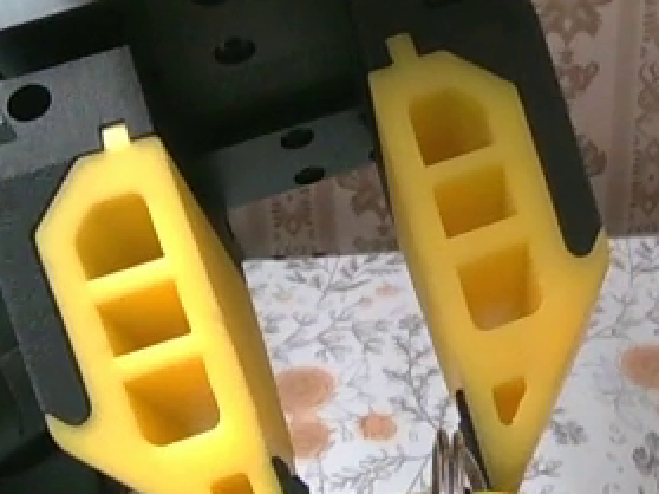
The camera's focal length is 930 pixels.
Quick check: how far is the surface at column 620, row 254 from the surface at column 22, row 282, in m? Roughly 0.547m.
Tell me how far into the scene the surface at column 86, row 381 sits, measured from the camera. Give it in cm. Its depth is about 12.6cm.
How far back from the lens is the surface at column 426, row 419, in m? The depth is 0.498m.
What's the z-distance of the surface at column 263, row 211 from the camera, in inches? Somewhere near 28.7in.
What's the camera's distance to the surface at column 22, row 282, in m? That's 0.128m.
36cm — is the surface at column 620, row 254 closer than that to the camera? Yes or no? no
